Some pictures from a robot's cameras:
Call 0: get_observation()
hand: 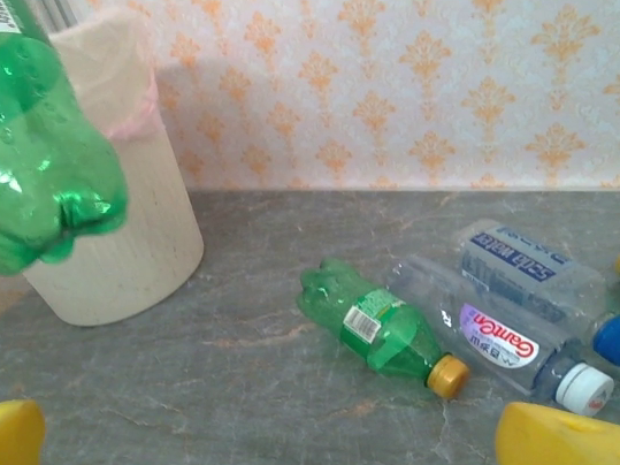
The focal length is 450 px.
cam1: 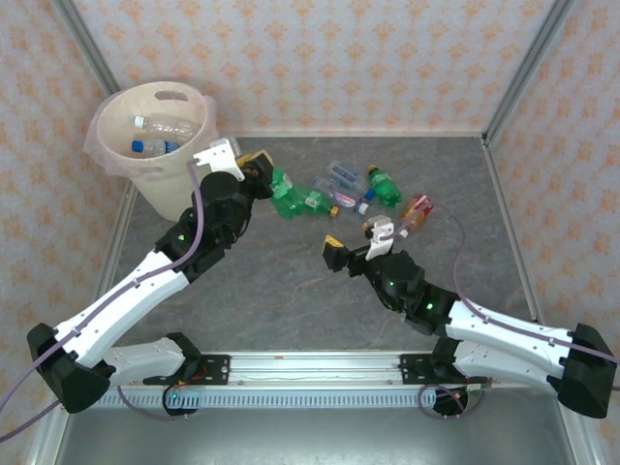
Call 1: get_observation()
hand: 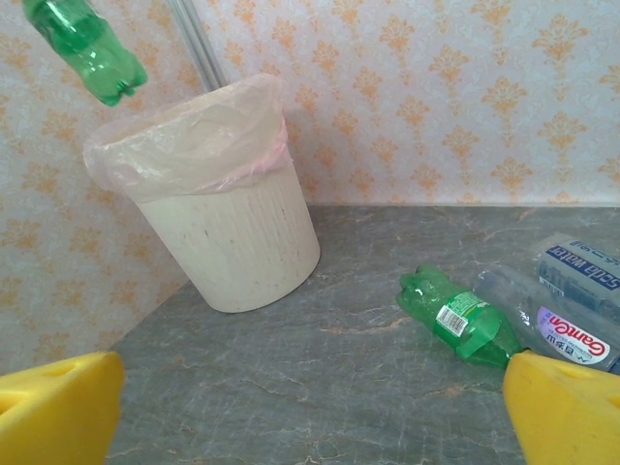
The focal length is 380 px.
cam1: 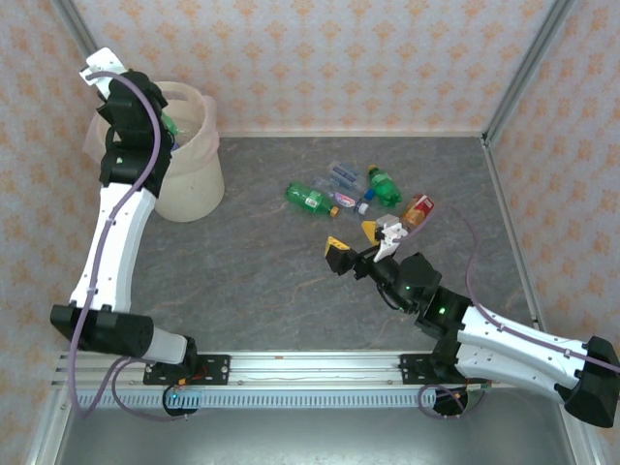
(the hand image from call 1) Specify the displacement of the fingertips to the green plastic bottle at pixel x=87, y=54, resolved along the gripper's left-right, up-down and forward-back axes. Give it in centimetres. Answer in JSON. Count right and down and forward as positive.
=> {"right_cm": -23.3, "down_cm": -6.5, "forward_cm": 35.7}
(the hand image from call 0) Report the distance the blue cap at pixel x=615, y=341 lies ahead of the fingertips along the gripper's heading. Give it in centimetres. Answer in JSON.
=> {"result_cm": 17.6}
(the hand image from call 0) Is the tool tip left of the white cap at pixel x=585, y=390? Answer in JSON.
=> {"result": true}
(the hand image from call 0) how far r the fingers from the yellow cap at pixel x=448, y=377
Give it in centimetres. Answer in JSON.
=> {"result_cm": 26.7}
